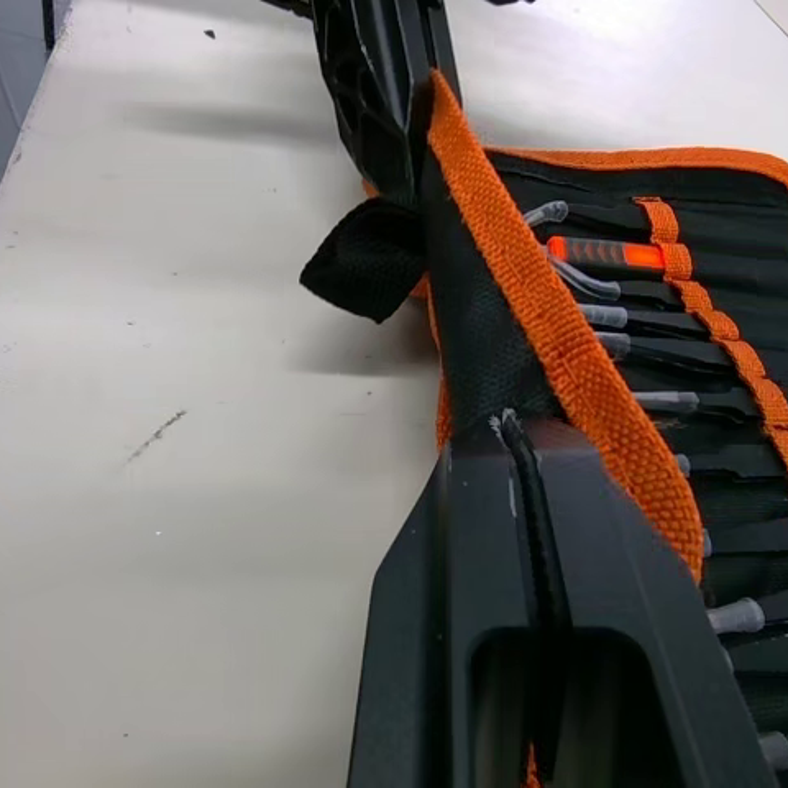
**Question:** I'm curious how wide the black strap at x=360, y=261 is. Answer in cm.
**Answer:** 2.3cm

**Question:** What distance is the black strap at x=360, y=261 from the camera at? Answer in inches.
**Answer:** 5.7in

